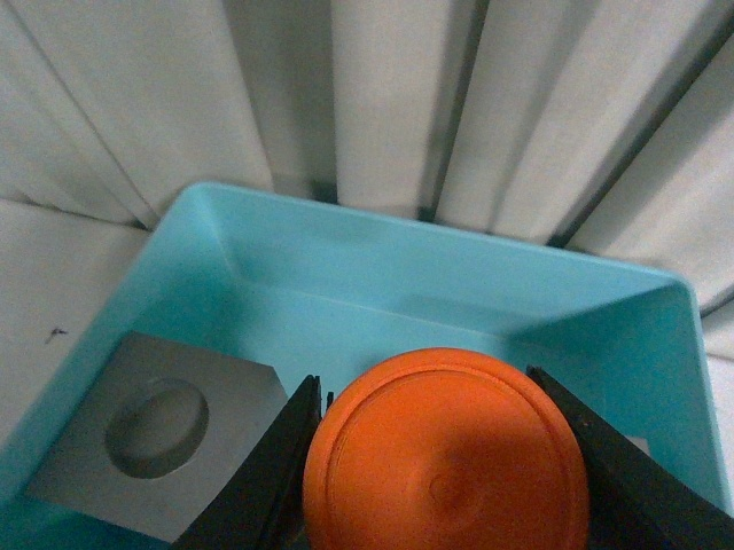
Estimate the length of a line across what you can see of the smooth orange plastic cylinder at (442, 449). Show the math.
Real size ≈ 4.4 cm
Opposite edges: (309, 449), (579, 449)
Apparent size = 579 − 309 = 270 px
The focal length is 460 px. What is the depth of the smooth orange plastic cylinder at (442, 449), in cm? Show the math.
Distance = focal length × real size / apparent size = 460 × 4.4 / 270 = 7.5 cm
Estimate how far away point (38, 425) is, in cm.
22.7
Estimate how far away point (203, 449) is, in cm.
22.8
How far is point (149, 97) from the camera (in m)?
0.264
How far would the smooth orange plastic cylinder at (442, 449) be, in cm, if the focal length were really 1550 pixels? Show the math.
Distance = focal length × real size / apparent size = 1550 × 4.4 / 270 = 25.3 cm
